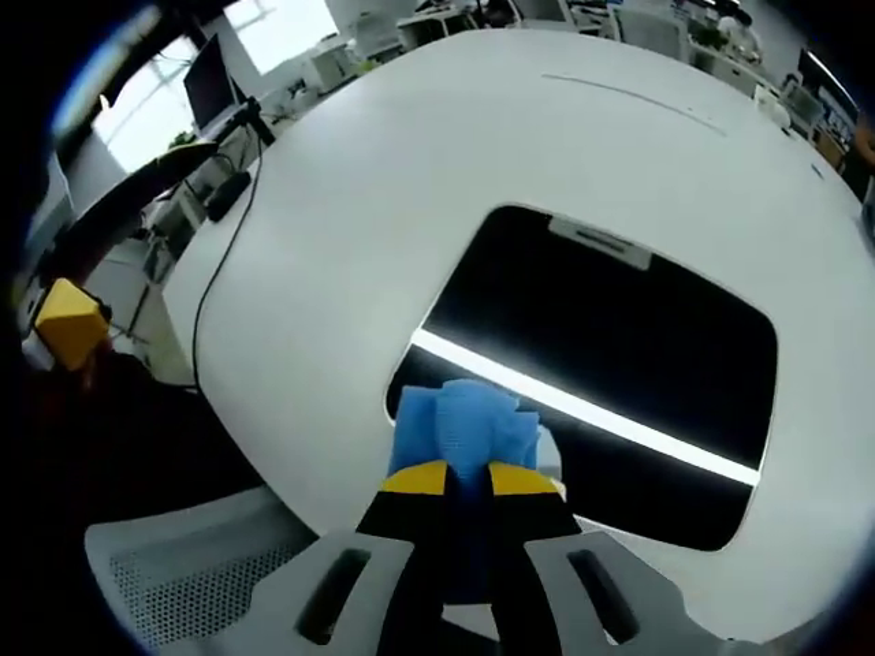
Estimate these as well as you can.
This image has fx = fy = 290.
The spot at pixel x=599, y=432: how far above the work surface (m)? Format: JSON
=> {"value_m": 0.000}
